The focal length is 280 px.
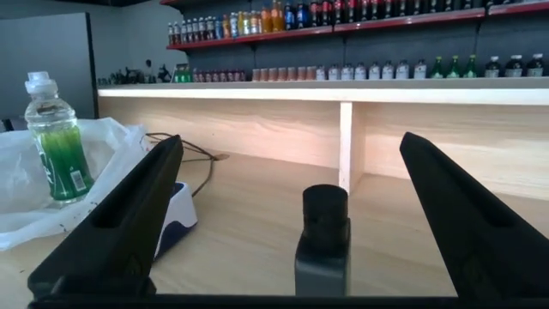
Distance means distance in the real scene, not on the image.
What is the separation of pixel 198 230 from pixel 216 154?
1.123 feet

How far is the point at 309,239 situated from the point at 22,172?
576 mm

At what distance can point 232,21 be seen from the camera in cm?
208.6

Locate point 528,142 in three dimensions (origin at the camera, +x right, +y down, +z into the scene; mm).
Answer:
(370, -14, 401)

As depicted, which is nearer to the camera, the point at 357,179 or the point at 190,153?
the point at 357,179

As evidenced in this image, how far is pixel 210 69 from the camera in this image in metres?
2.67

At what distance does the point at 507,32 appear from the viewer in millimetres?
1564

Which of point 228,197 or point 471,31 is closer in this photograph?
point 228,197

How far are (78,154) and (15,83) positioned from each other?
62.9 cm

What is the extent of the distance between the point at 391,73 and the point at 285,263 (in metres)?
1.76

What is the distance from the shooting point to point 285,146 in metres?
0.64

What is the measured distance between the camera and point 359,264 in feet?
1.08

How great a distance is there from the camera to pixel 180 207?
38.7cm

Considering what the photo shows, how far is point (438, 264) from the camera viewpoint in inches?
12.62

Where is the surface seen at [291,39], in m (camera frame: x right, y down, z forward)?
(0.154, -0.889, 2.215)

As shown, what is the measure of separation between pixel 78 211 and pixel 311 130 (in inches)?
16.77

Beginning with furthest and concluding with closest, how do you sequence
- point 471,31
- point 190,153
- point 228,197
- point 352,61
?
point 352,61 → point 471,31 → point 190,153 → point 228,197

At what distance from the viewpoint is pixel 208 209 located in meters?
0.47

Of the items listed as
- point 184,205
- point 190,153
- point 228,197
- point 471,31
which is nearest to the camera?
point 184,205

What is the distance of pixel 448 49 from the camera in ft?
5.70

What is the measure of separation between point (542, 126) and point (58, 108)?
75.9 centimetres

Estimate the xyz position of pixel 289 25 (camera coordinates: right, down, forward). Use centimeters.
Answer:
(12.4, -88.5, 195.1)

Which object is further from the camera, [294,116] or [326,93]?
[294,116]
